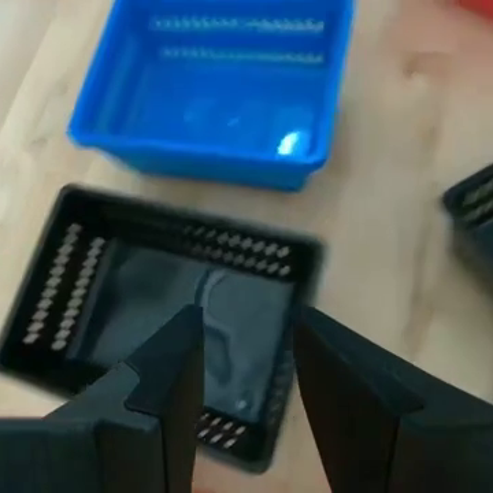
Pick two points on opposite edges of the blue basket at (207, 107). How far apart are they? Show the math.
Actual size ≈ 15.0 cm
Edge pixels: (91, 67), (337, 97)
Size in the image = sqrt((337 - 91)^2 + (97 - 67)^2) = 248 px
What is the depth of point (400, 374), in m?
0.069
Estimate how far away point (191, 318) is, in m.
0.095
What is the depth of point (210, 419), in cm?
24.2
